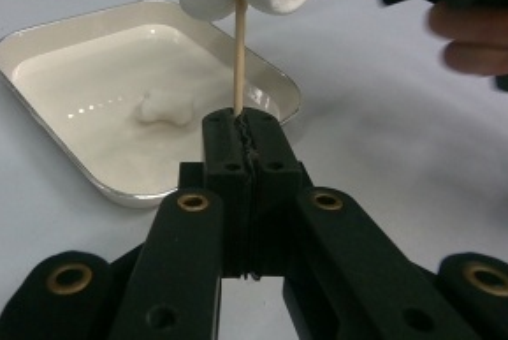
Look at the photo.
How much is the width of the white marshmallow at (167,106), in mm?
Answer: 18 mm
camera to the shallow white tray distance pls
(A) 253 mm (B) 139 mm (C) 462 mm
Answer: (A) 253 mm
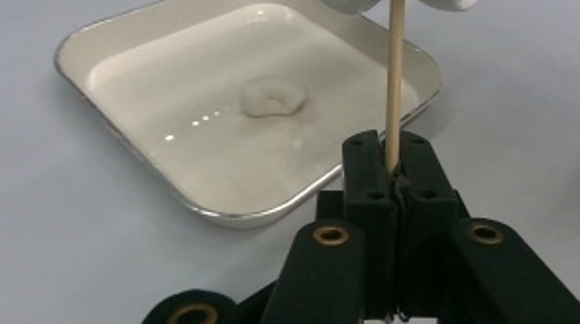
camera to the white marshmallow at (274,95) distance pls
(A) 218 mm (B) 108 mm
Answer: (A) 218 mm
